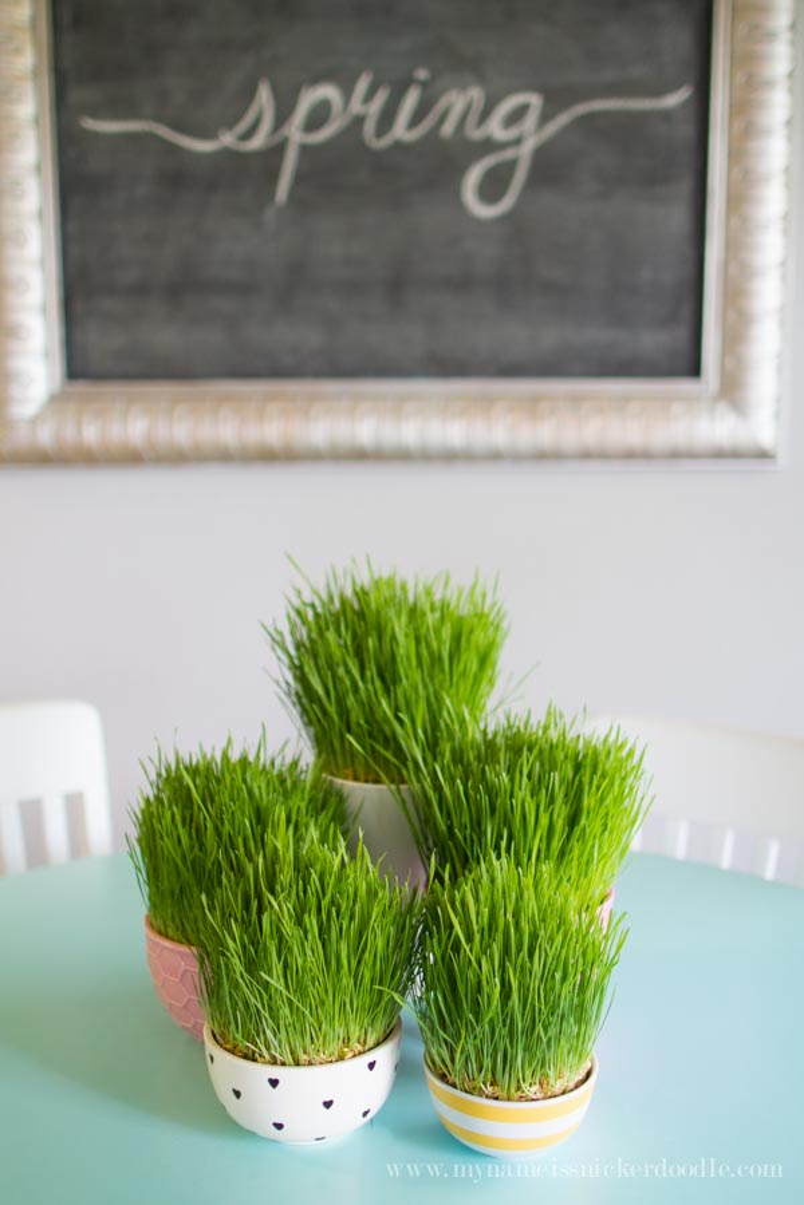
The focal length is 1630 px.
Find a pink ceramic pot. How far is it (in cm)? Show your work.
Location: (174, 979)
Endpoints: (146, 916), (200, 1040)
Size in pixels = √((200 − 146)² + (1040 − 916)²) = 135 px
Physical size ≈ 9.0 cm
Depth = focal length × physical size / size in pixels = 1630 × 9.0 / 135 = 108.7 cm
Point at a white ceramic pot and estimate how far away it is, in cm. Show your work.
Location: (303, 1091)
Endpoints: (216, 1094), (390, 1089)
Size in pixels = √((390 − 216)² + (1094 − 1089)²) = 174 px
Physical size ≈ 10.3 cm
Depth = focal length × physical size / size in pixels = 1630 × 10.3 / 174 = 96.5 cm
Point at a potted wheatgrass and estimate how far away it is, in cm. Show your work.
Location: (383, 682)
Endpoints: (373, 856), (399, 577)
Size in pixels = √((399 − 373)² + (856 − 577)²) = 280 px
Physical size ≈ 20.4 cm
Depth = focal length × physical size / size in pixels = 1630 × 20.4 / 280 = 118.8 cm
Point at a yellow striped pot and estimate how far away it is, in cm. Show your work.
Location: (511, 1118)
Endpoints: (438, 1117), (583, 1117)
Size in pixels = 583 − 438 = 145 px
Physical size ≈ 8.6 cm
Depth = focal length × physical size / size in pixels = 1630 × 8.6 / 145 = 96.7 cm
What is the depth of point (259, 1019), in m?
0.947
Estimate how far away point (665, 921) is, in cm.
138.5
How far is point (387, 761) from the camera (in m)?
1.171
